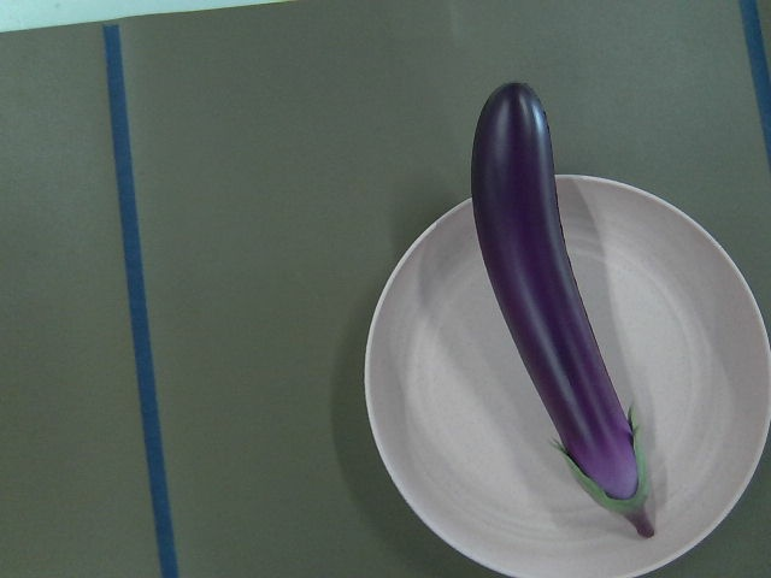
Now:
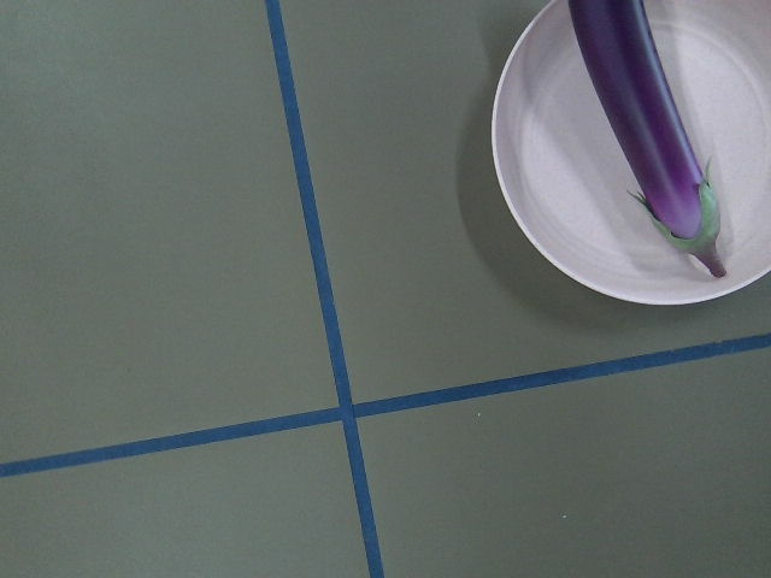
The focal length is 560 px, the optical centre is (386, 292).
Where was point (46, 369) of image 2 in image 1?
out of view
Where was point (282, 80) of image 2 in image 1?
[129, 273]
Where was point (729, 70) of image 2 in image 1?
[650, 296]
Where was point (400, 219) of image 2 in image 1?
[258, 449]
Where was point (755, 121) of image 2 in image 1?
[680, 357]
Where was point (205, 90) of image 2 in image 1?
[35, 279]
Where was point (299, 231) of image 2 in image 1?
[133, 457]
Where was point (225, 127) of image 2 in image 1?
[56, 324]
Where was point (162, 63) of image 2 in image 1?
out of view
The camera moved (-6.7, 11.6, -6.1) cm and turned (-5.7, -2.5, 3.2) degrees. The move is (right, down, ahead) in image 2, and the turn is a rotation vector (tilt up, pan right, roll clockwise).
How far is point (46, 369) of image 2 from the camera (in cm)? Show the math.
Same point in image 1: out of view, so can't triangulate
Depth ~ 41.3 cm
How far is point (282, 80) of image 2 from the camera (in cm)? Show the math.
Same point in image 1: (129, 273)
Lens distortion: small
Corrected for the turn = (129, 273) rotated by (5.7, 2.5, -3.2) degrees = (154, 231)
Disparity in y = 231 - 80 = 151 px
Pixels from centre = 231 - 292 = -61 px
Depth = (focal length * move down - pixels from centre * move ahead) / disparity = (560 * 11.6 - (-61) * (-6.1)) / 151 = (6496 - 372.1) / 151 = 6123.9 / 151 = 40.6 cm
